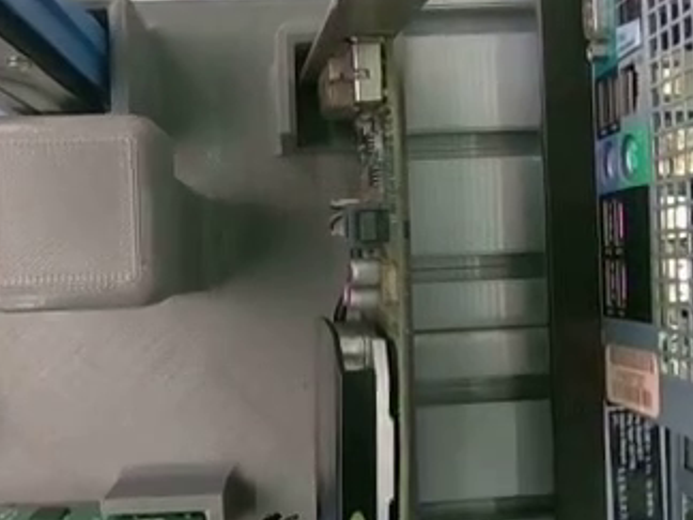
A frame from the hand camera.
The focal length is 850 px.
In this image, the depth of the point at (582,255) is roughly 0.256 m.
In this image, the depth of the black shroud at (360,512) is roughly 0.189 m.
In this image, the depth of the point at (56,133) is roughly 0.124 m.
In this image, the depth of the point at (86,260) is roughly 0.124 m.
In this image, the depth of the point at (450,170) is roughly 0.274 m.
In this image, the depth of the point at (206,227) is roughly 0.264 m.
